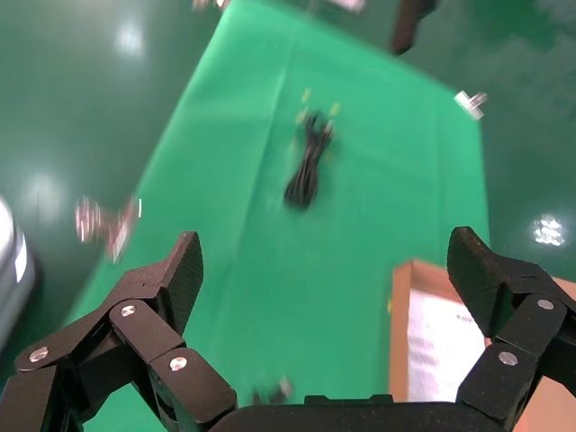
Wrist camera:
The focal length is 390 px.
- Hey, which is nearer the camera, the point at (141, 66) or the point at (65, 154)?
- In the depth comparison of the point at (141, 66) and the point at (65, 154), the closer one is the point at (65, 154).
- Hey, which is nearer the camera, the point at (110, 96) or the point at (401, 107)?
- In the depth comparison of the point at (110, 96) and the point at (401, 107), the closer one is the point at (110, 96).
- Hey, which is nearer the camera, the point at (51, 274) or the point at (299, 244)?
- In the depth comparison of the point at (51, 274) and the point at (299, 244), the closer one is the point at (51, 274).
- Tell me the distance from the camera to the point at (69, 198). A rough figure will do.
- The distance from the camera to the point at (69, 198) comes out to 49 centimetres.
- Straight-line distance, the point at (65, 154) to the point at (141, 66)? A rough figure will do.
- The vector from the point at (65, 154) to the point at (141, 66) has a length of 20 centimetres.
- Estimate the distance that separates the point at (110, 96) and the point at (401, 107). A rough figure will do.
- The vector from the point at (110, 96) to the point at (401, 107) has a length of 55 centimetres.
